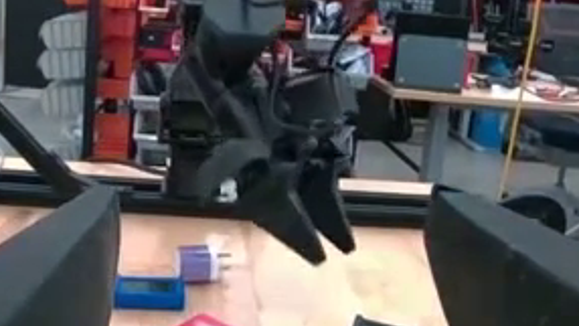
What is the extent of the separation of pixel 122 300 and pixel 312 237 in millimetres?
171

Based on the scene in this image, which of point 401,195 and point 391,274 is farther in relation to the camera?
point 401,195

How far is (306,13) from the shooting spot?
229.4 centimetres

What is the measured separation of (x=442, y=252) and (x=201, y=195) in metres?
0.65

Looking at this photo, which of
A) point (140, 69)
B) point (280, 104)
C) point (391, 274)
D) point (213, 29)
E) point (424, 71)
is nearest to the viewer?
point (213, 29)

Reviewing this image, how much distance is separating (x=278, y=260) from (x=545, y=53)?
2.63 metres

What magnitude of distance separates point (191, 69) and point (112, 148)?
2276 millimetres

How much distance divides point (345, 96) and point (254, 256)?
0.743 feet

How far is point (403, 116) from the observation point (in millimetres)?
4373

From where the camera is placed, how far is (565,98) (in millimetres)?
2557

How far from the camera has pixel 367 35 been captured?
2.45 m

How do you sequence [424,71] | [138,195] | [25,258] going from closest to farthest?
[25,258]
[138,195]
[424,71]

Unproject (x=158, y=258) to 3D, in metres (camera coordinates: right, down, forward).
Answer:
(-0.129, 0.093, 0.644)

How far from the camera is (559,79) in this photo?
9.569 ft

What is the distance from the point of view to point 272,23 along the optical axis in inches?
19.18

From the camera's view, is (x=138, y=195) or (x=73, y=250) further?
(x=138, y=195)

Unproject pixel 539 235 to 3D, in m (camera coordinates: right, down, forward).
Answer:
(0.031, 0.009, 0.089)

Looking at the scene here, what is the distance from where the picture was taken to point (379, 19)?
101.00 inches

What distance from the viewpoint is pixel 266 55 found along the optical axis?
0.55m

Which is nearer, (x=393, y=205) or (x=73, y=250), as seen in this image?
(x=73, y=250)

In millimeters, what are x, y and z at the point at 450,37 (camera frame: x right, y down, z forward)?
(558, -444, 2358)

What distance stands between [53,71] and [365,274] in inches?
93.80

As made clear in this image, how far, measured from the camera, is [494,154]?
4.21 metres
